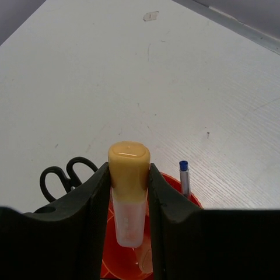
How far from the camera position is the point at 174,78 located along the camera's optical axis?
1.269 feet

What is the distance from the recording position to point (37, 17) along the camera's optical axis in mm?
539

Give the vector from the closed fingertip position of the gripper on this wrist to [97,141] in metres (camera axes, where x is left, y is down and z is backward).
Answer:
(0.066, -0.016, -0.239)

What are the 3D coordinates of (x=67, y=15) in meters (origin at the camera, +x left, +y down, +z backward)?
(0.163, -0.279, -0.512)

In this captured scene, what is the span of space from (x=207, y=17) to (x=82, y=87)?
0.261 m

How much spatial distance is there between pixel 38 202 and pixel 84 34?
34.6 centimetres

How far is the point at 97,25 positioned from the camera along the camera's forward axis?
0.476 m

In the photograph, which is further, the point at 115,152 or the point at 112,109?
the point at 112,109

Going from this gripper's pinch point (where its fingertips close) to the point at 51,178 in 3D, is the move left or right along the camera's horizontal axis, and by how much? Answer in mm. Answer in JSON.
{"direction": "left", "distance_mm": 146}

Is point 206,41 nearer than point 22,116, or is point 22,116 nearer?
point 206,41

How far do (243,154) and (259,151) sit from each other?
2.2 cm

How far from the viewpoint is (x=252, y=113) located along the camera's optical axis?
0.333 meters

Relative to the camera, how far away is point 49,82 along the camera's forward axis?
18.13 inches

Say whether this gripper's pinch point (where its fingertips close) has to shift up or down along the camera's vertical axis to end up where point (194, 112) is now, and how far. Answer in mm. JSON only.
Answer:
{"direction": "up", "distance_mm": 61}

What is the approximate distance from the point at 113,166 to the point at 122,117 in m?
0.269

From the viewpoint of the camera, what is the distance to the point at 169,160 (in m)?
0.344

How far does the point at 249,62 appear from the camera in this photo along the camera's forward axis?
0.360 meters

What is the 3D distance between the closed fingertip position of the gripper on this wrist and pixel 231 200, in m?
0.212

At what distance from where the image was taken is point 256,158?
313 mm

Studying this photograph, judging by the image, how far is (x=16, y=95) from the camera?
18.65 inches

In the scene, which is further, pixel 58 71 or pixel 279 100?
pixel 58 71

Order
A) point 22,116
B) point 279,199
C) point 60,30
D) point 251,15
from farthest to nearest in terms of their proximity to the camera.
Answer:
point 60,30, point 22,116, point 251,15, point 279,199

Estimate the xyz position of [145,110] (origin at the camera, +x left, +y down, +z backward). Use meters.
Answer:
(-0.008, -0.049, -0.382)

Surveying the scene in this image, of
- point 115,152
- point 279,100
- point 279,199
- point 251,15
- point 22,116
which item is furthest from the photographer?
point 22,116

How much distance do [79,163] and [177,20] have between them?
31.4 centimetres

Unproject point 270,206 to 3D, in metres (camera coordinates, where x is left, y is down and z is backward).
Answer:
(-0.168, 0.085, -0.290)

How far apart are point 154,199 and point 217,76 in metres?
0.324
